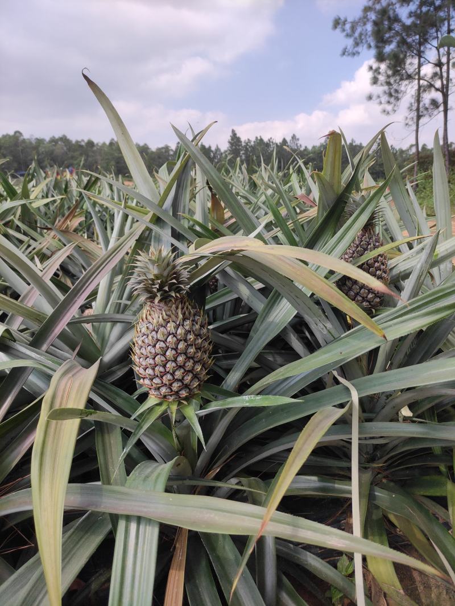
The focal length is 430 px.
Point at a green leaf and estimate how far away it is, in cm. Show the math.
Position in the image: (290, 472)
Edges: (231, 596), (331, 407)
Apparent size = √((331 - 231)² + (596 - 407)²) = 214 px
Actual size ≈ 24.4 cm
Depth = focal length × actual size / apparent size = 430 × 24.4 / 214 = 49.0 cm
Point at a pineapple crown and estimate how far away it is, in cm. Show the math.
Position in the image: (158, 276)
Edges: (135, 269), (187, 284)
Apparent size = √((187 - 135)² + (284 - 269)²) = 54 px
Actual size ≈ 7.7 cm
Depth = focal length × actual size / apparent size = 430 × 7.7 / 54 = 61.3 cm
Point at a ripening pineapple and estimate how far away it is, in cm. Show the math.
Position in the image: (168, 330)
Edges: (156, 251), (179, 399)
Apparent size = √((179 - 156)² + (399 - 251)²) = 150 px
Actual size ≈ 21.4 cm
Depth = focal length × actual size / apparent size = 430 × 21.4 / 150 = 61.3 cm
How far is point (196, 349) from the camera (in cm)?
62.0
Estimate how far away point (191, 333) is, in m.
0.617
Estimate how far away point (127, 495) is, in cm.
52.9
